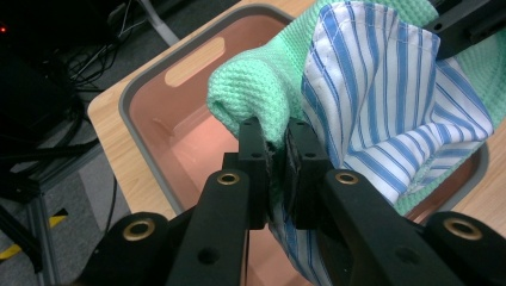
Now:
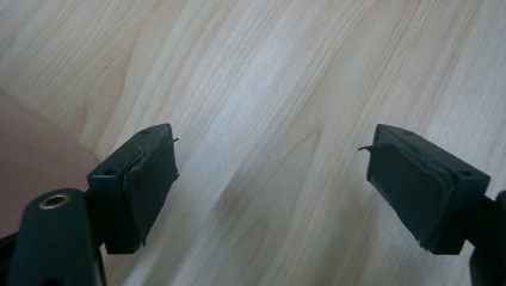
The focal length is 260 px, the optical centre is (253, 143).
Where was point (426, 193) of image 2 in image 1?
on the gripper
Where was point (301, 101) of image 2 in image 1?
out of view
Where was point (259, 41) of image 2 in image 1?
out of view
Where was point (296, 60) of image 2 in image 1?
out of view
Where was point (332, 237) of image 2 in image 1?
out of view
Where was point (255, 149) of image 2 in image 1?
out of view
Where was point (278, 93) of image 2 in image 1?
out of view
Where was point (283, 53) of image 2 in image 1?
out of view
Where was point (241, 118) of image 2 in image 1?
out of view
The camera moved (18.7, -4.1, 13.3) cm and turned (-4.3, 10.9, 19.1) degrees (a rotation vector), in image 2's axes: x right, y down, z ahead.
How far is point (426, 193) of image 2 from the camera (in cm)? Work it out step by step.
In image 1: it moves with the camera, so can't triangulate
Estimated depth ≈ 7.1 cm
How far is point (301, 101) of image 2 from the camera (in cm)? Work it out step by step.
In image 1: out of view, so can't triangulate
Estimated depth ≈ 13.1 cm
